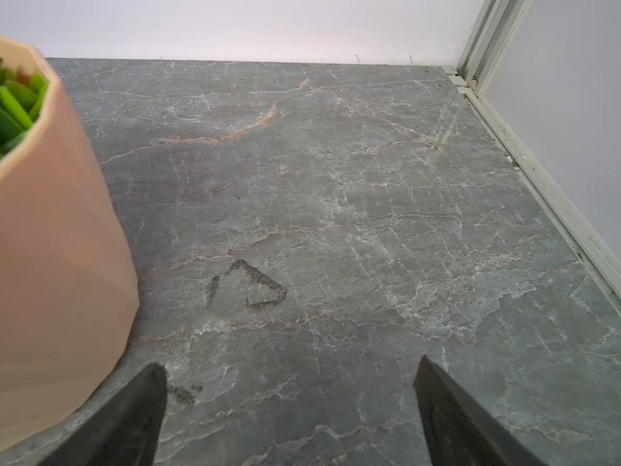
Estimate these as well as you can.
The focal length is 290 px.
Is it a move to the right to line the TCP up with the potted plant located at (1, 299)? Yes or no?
No

